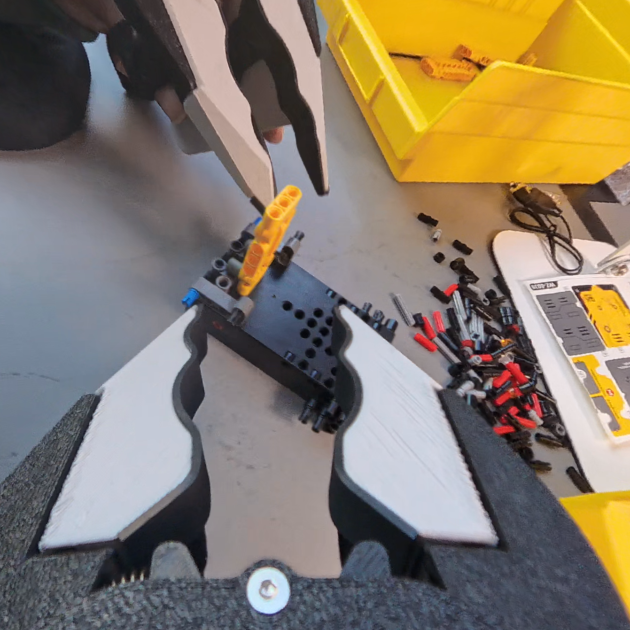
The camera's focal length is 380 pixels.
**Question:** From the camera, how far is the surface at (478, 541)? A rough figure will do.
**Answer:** Approximately 6 centimeters.

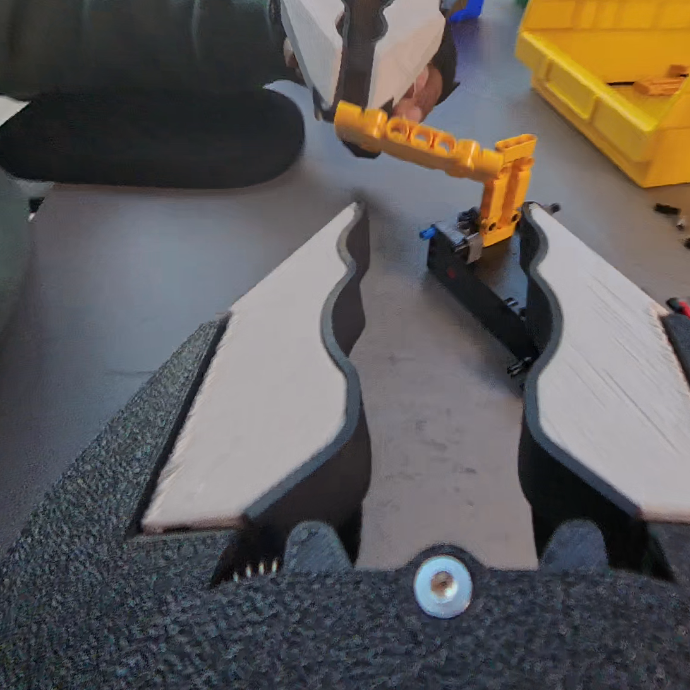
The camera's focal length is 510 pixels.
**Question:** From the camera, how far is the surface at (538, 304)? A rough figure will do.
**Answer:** Approximately 10 centimeters.

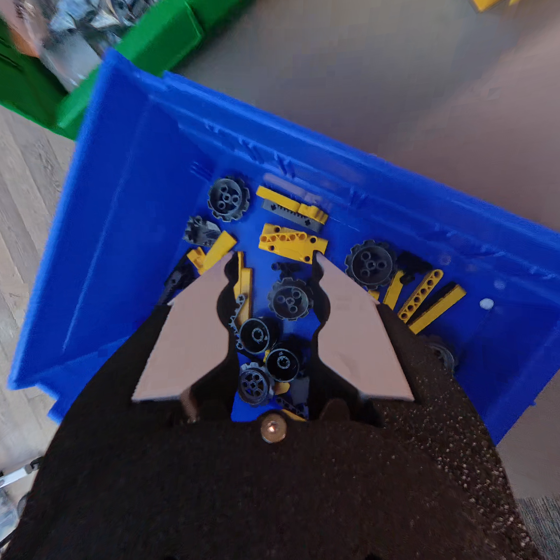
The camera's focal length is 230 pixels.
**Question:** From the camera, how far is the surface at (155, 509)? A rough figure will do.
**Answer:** Approximately 4 centimeters.

